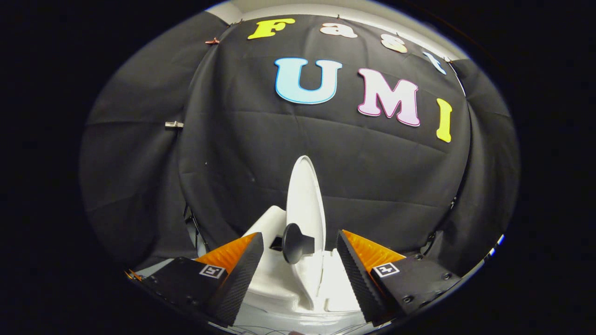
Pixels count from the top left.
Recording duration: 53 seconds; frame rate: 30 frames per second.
In terms of depth, which comes first from the camera: the spot at column 270, row 223 or the spot at column 197, row 228?
Answer: the spot at column 270, row 223
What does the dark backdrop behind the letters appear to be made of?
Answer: The backdrop appears to be made of fabric.
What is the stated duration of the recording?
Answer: 53 seconds
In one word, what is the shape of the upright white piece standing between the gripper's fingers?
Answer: Oval
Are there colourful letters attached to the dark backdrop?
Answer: Yes, there are.
Which is at a greater distance from the camera, the spot at column 277, row 101 or the spot at column 281, row 217?
Answer: the spot at column 277, row 101
